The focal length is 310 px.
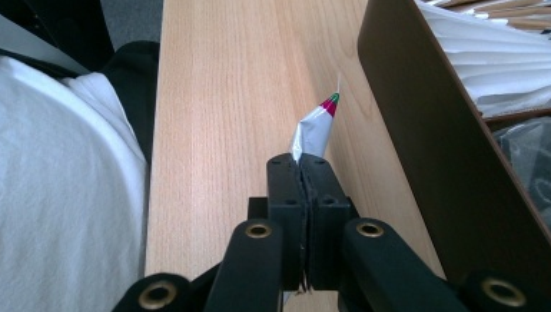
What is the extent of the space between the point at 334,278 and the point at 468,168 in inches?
2.80

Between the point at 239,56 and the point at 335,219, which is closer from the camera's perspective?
the point at 335,219

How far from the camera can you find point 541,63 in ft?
0.423

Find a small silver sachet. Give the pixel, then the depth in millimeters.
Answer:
(315, 129), 135 millimeters

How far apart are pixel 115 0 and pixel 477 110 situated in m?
1.386

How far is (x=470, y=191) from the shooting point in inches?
4.57

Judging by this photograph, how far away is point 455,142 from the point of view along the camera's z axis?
4.72 inches

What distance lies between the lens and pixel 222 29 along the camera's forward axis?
0.718 ft

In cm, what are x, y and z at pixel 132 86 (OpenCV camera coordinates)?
(-12.1, -5.9, 26.1)

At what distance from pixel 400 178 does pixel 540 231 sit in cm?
7.6

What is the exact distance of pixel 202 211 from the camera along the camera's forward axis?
0.158 m

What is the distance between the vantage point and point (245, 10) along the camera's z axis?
0.228m

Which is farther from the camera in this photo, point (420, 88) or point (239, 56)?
point (239, 56)

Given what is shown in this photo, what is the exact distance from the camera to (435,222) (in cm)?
14.3

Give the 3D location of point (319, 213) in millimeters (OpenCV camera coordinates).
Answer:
(11, 15, 79)

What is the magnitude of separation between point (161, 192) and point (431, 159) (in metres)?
0.133

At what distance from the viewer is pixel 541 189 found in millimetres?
105

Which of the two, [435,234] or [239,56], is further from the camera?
[239,56]
